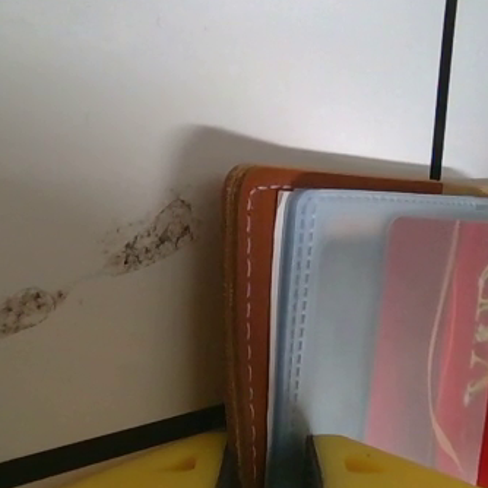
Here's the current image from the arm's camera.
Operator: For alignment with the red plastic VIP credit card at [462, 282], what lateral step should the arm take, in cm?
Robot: 3.7 centimetres to the right
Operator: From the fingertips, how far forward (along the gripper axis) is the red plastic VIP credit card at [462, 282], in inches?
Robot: Approximately 1.2 inches
